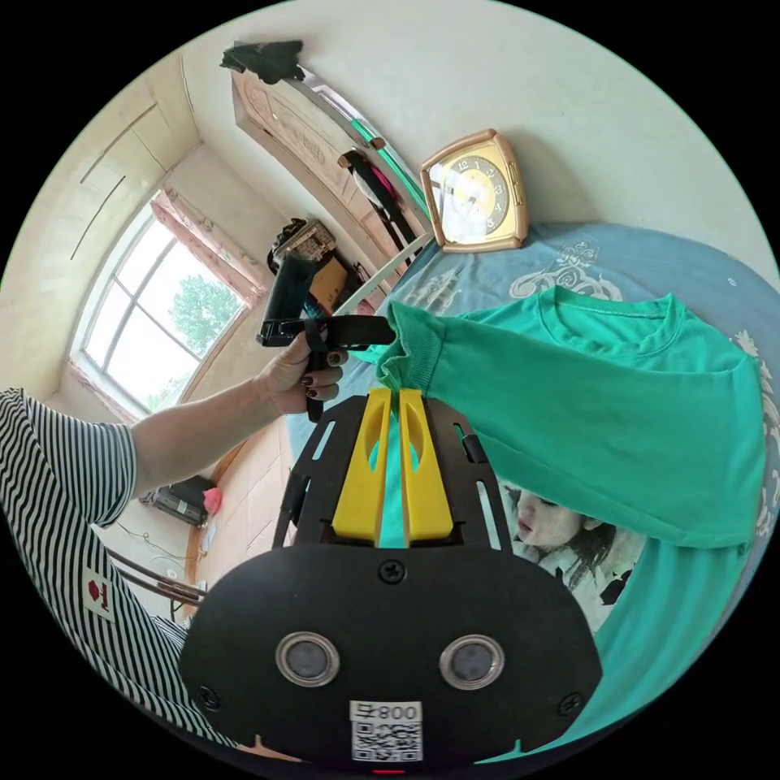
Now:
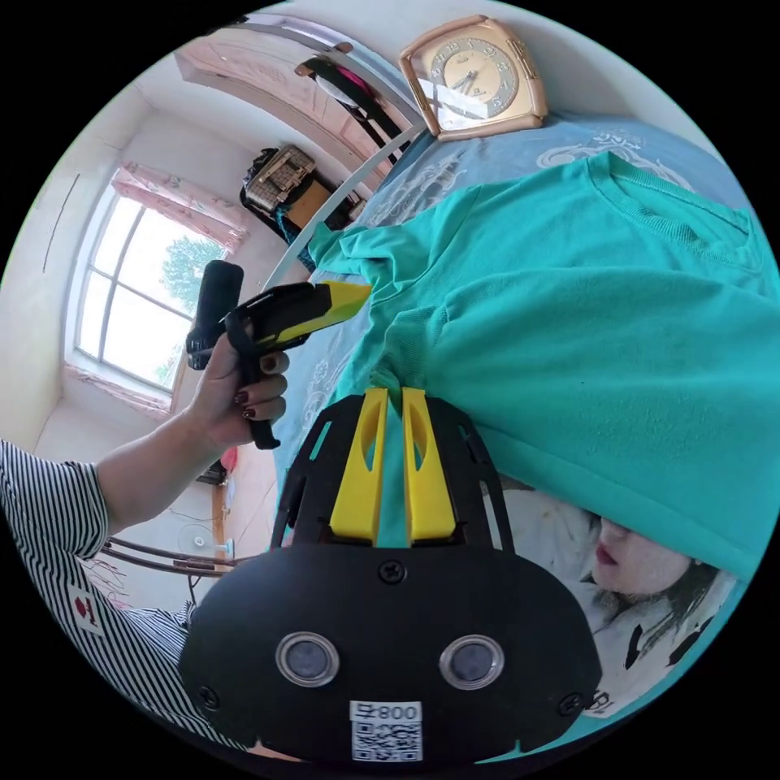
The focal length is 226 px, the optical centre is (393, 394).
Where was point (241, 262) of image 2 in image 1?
[257, 318]
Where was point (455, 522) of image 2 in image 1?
on the gripper
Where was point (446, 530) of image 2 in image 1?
on the gripper
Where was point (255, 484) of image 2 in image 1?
[239, 532]
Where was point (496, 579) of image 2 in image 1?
on the gripper
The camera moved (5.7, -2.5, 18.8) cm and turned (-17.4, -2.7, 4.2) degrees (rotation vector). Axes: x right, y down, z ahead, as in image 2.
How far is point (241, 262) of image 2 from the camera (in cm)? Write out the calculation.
In image 1: (257, 318)
Lens distortion: too large to triangulate
Depth by eye ≈ 227.0 cm
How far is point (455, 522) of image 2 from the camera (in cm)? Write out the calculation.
In image 1: it moves with the camera, so can't triangulate
Depth by eye ≈ 6.1 cm
